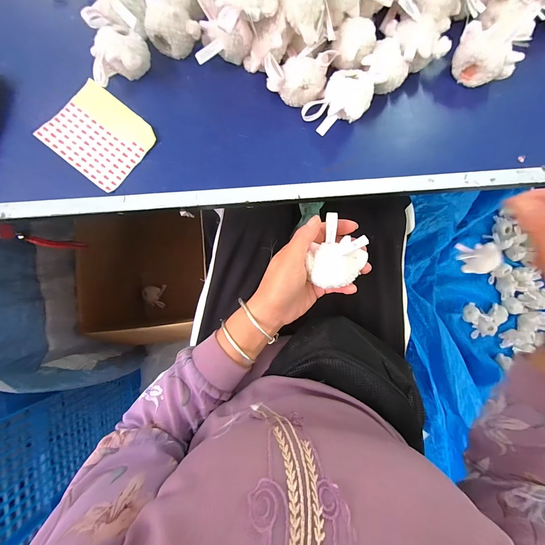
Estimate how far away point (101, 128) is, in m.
0.325
